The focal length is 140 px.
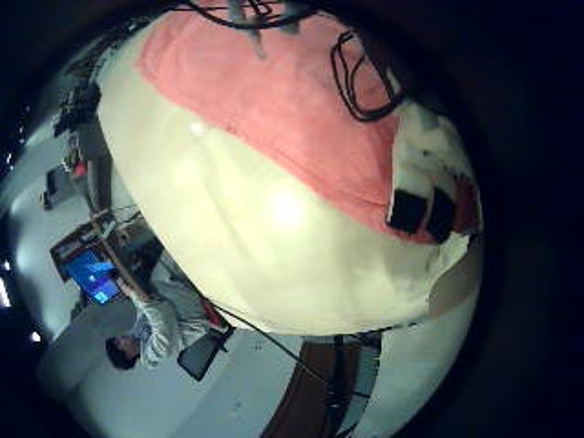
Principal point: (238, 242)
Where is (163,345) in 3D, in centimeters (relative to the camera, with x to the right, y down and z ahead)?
(-45.9, 62.8, 63.4)

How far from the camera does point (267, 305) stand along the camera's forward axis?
204mm

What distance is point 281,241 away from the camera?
133mm

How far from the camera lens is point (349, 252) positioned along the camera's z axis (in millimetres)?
103

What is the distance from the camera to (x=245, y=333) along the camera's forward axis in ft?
5.721

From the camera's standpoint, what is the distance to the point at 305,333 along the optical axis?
0.653 feet

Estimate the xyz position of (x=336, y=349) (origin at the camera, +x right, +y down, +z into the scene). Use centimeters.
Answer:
(17.9, 19.5, 17.1)

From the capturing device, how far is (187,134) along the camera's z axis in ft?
0.376

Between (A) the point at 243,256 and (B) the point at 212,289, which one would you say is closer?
(A) the point at 243,256

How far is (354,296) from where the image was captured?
0.393 feet

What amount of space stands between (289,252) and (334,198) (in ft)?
0.235

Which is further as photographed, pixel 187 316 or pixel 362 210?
pixel 187 316

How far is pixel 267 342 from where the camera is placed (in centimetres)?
143.1

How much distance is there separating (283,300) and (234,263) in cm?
8.7

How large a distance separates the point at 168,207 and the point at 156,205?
39mm

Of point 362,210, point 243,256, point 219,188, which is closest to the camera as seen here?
point 362,210

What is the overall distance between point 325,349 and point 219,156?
1747 mm

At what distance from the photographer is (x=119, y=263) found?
2.238ft

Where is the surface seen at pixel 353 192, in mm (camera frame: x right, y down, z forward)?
(76, -34, 70)

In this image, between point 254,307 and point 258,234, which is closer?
point 258,234

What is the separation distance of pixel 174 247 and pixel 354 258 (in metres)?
0.274

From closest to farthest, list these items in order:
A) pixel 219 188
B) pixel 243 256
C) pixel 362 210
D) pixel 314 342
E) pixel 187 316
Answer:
pixel 362 210 → pixel 219 188 → pixel 243 256 → pixel 187 316 → pixel 314 342

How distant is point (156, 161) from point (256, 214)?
0.529 feet
